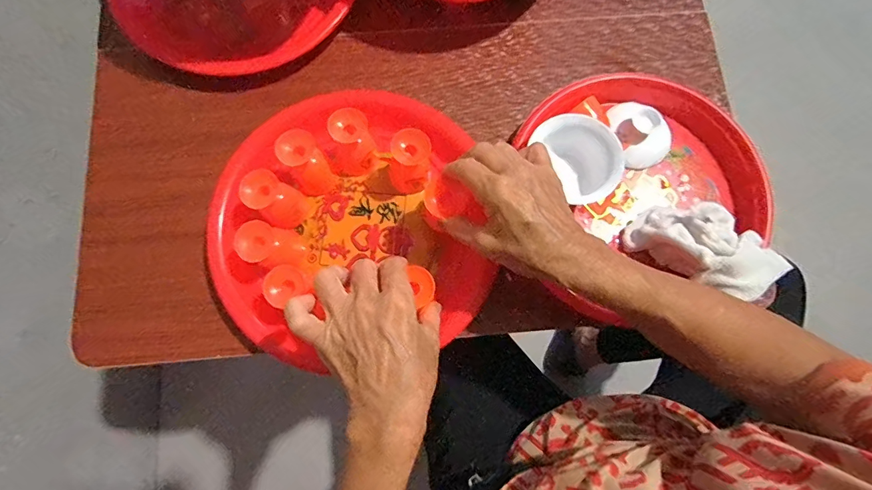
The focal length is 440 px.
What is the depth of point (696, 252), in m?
0.364
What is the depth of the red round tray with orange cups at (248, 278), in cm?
38.5
